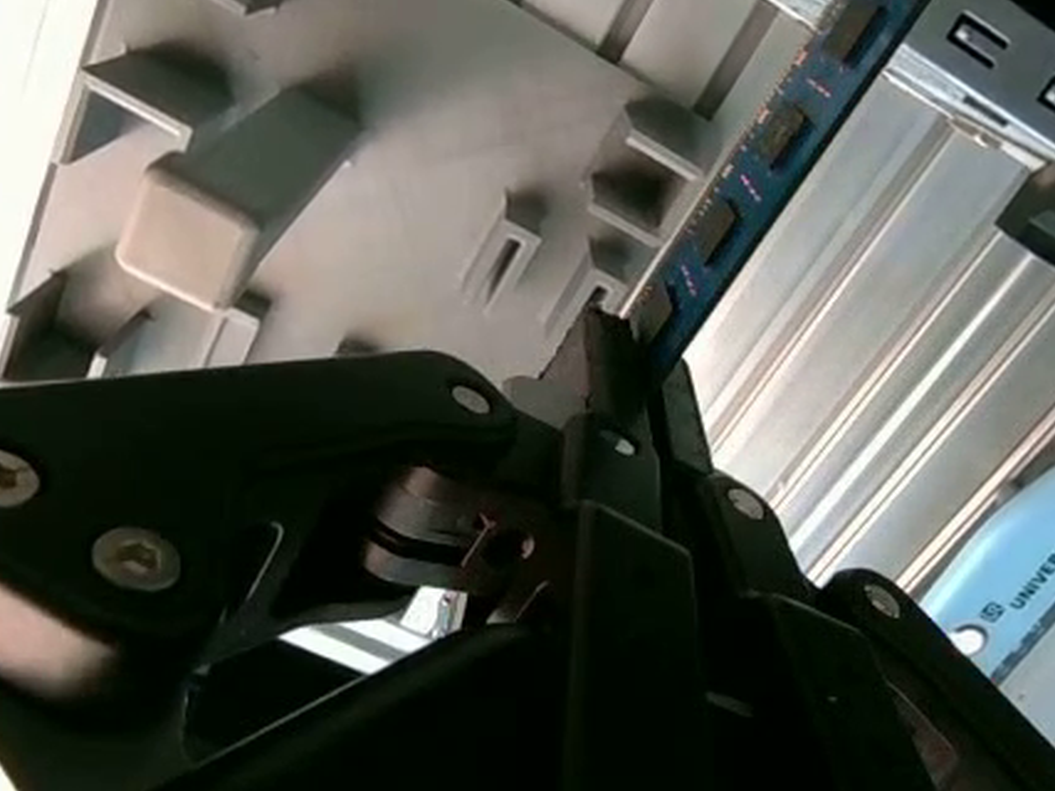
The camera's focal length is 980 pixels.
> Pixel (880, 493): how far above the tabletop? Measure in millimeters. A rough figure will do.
0
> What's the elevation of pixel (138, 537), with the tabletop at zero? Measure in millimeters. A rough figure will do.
299
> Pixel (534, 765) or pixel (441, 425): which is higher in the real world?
pixel (534, 765)
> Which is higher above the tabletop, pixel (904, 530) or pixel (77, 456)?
pixel (77, 456)
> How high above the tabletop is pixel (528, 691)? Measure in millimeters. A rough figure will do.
299
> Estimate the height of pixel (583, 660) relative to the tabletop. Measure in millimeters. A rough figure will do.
300
